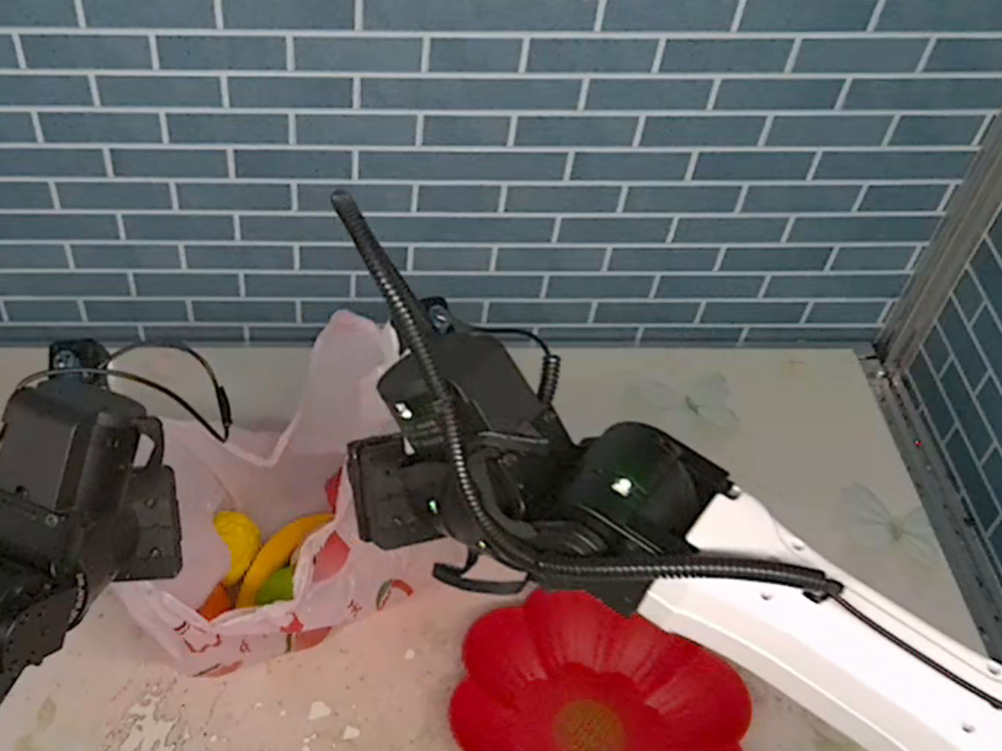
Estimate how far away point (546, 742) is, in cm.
92.9
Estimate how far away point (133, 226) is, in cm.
114.1
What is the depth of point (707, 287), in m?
1.208
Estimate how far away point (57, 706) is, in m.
0.954
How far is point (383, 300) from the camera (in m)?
0.501
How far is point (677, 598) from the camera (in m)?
0.485
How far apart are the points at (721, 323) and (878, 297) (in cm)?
17.5
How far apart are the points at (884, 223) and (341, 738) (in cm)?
78.6
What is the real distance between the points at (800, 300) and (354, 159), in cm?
55.0
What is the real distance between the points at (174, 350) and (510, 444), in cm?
21.9
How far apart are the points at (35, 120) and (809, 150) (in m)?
0.766
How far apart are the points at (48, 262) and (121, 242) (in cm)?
8.9
